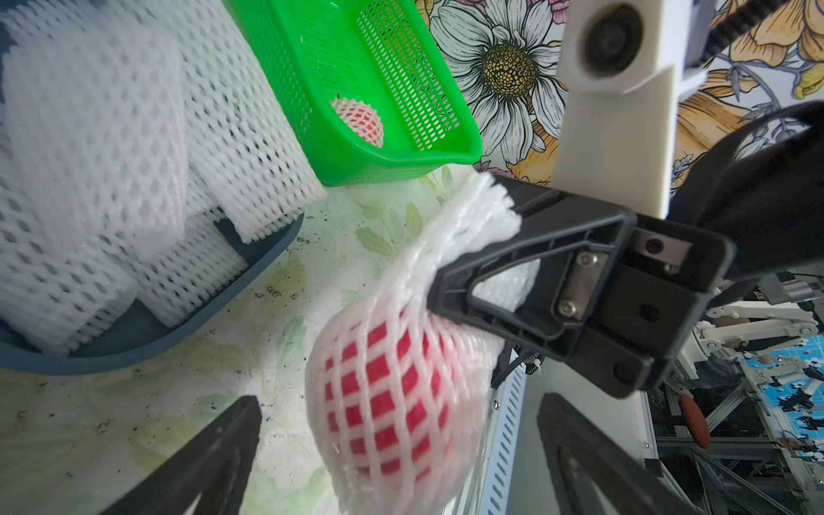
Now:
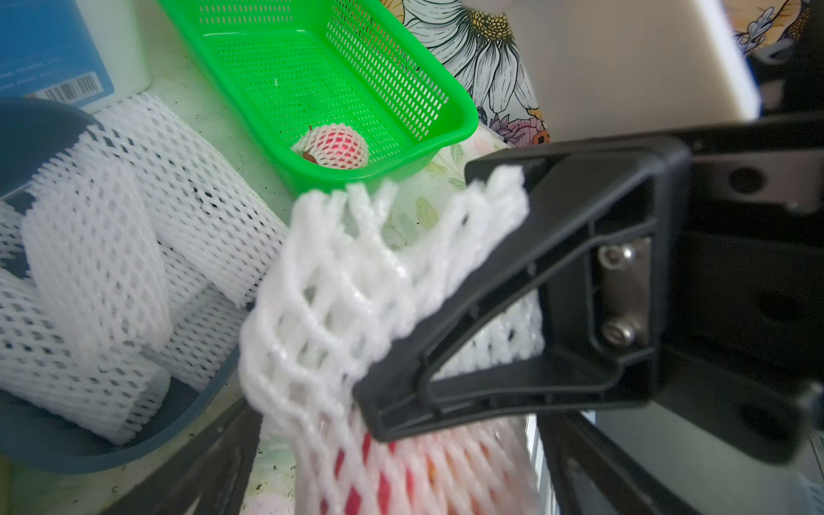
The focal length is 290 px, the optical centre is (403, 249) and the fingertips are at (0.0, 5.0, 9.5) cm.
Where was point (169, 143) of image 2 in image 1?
[211, 45]
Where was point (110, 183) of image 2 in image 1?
[156, 52]
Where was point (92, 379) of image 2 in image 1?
[48, 266]
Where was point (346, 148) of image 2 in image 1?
[371, 129]
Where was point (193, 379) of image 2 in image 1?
[161, 305]
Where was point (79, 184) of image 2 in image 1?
[116, 36]
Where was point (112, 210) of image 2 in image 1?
[153, 83]
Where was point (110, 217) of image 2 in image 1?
[150, 89]
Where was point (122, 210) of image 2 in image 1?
[164, 88]
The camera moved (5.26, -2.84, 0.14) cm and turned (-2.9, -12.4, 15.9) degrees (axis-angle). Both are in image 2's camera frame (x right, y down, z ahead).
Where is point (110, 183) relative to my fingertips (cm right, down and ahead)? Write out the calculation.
Same point in image 1: (156, 52)
Lens distortion: small
Corrected for the turn = (156, 52) rotated by (2.9, 12.4, -15.9) degrees = (205, 121)
Shift in x = 205 − 110 = 95 px
Pixels from centre = 205 − 403 = -198 px
Depth = (focal length × move right − pixels from centre × move ahead) / shift = (290 × 5.26 − (-198) × 0.14) / 95 = (1525.4 − (-27.72)) / 95 = 1553.12 / 95 = 16.3 cm
Right of the camera ≈ -16.6 cm
Down from the camera ≈ -3.5 cm
From the fingertips = (right, down, depth) − fingertips = (-16.6, -3.5, 16.3) − (0.0, 5.0, 9.5) = (-16.6, -8.5, 6.8) cm
Between the fingers? no
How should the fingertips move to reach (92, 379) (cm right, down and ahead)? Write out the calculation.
Same point in image 1: (48, 266)
Lens distortion: small
Corrected for the turn = (48, 266) rotated by (2.9, 12.4, -15.9) degrees = (187, 320)
Shift in x = 187 − 92 = 95 px
Pixels from centre = 187 − 403 = -216 px
Depth = (focal length × move right − pixels from centre × move ahead) / shift = (290 × 5.26 − (-216) × 0.14) / 95 = (1525.4 − (-30.24)) / 95 = 1555.64 / 95 = 16.4 cm
Right of the camera ≈ -17.7 cm
Down from the camera ≈ 6.9 cm
From the fingertips = (right, down, depth) − fingertips = (-17.7, 6.9, 16.4) − (0.0, 5.0, 9.5) = (-17.7, 1.9, 6.9) cm
Between the fingers? no
